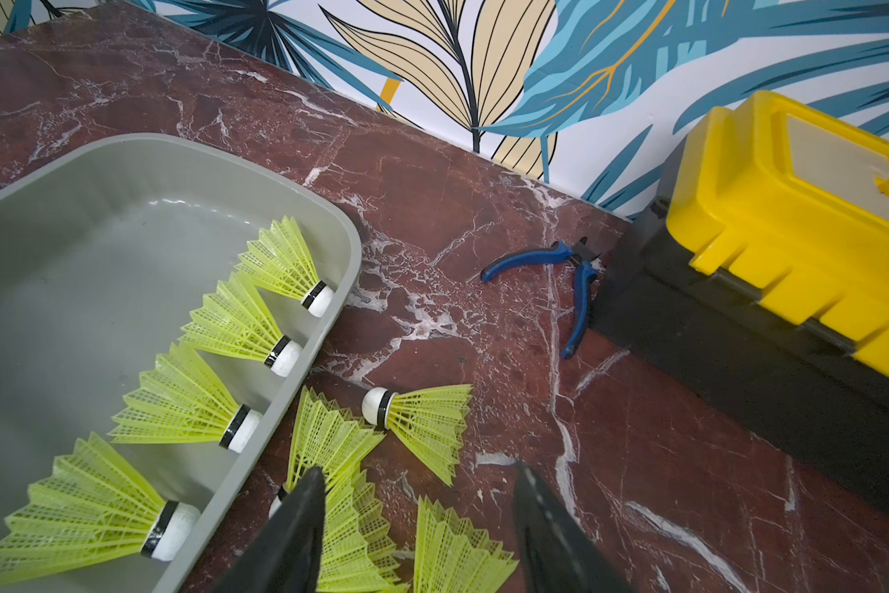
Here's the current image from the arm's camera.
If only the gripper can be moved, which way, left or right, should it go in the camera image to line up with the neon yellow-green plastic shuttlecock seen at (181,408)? left
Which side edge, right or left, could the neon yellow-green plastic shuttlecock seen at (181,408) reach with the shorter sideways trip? left
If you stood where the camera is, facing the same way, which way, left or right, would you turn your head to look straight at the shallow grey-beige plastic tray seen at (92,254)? left
